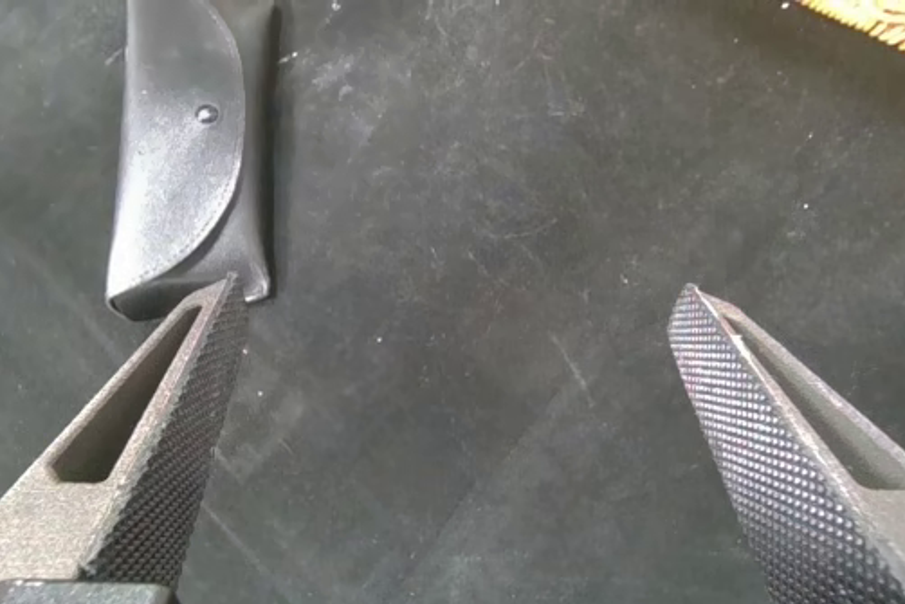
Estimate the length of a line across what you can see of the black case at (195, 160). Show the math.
Actual size: about 6.5 cm
Edges: (119, 159), (261, 161)
Size in the image = sqrt((261 - 119)^2 + (161 - 159)^2) = 142 px
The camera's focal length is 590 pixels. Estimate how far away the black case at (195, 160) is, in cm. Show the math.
Distance from the camera = focal length * actual size / size in the image = 590 * 6.5 / 142 = 27.0 cm
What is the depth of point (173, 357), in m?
0.110
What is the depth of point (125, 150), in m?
0.270
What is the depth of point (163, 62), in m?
0.274
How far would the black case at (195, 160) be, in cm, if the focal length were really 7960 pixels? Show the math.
Distance from the camera = focal length * actual size / size in the image = 7960 * 6.5 / 142 = 364.4 cm
